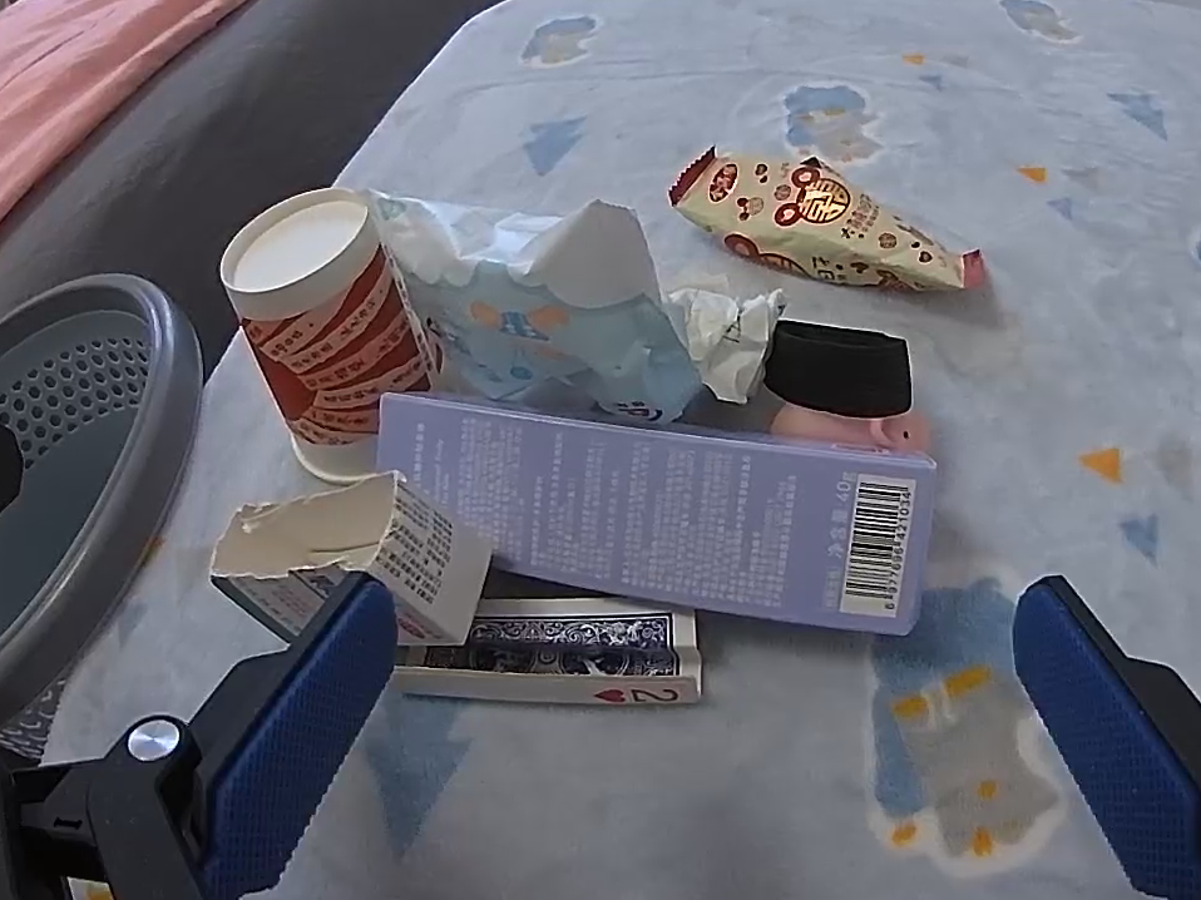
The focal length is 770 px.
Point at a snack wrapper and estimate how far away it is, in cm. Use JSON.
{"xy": [779, 213], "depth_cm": 29.7}
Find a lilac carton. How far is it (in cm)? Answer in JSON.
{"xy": [785, 530], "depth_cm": 18.3}
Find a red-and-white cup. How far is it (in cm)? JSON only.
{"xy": [312, 287], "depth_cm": 20.0}
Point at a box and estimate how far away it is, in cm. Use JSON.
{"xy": [277, 558], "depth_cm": 17.3}
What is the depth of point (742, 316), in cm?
22.7
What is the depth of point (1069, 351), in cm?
26.6
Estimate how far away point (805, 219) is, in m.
0.291
